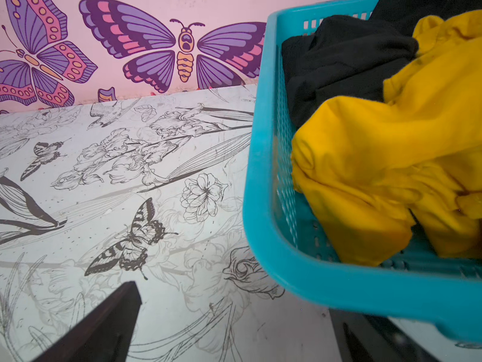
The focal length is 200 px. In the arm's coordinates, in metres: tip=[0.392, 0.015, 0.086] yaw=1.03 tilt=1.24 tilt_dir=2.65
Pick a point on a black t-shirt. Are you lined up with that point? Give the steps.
Black t-shirt: at (339, 59)
Spot straight below the gripper: (247, 328)
Gap right in the picture ≈ 0.104 m
Gap up in the picture ≈ 0.181 m
Picture right, in the arm's axes = (cos(yaw), sin(yaw)) = (cos(1.03), sin(1.03)) = (0.515, 0.857)
Picture up, in the arm's axes = (-sin(yaw), cos(yaw)) = (-0.857, 0.515)
Move = gap right × picture right + gap up × picture up = 0.104 × (0.515, 0.857) + 0.181 × (-0.857, 0.515) = (-0.102, 0.182) m
Goal = tip + move = (0.392, 0.015) + (-0.102, 0.182) = (0.290, 0.197) m
Distance to move = √((-0.102)² + 0.182²) = 0.209 m
Lined up (within 0.02 m)? 0.209 ≥ 0.02, so no
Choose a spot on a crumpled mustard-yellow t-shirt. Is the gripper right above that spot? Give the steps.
Crumpled mustard-yellow t-shirt: at (402, 156)
Spot straight below the gripper: (247, 328)
Gap right in the picture ≈ 0.099 m
Gap up in the picture ≈ 0.060 m
Picture right, in the arm's axes = (cos(yaw), sin(yaw)) = (cos(1.03), sin(1.03)) = (0.515, 0.857)
Picture up, in the arm's axes = (-sin(yaw), cos(yaw)) = (-0.857, 0.515)
Move = gap right × picture right + gap up × picture up = 0.099 × (0.515, 0.857) + 0.060 × (-0.857, 0.515) = (0.000, 0.116) m
Goal = tip + move = (0.392, 0.015) + (0.000, 0.116) = (0.392, 0.131) m
Distance to move = √(0.000² + 0.116²) = 0.116 m
Lined up (within 0.02 m)? 0.116 ≥ 0.02, so no
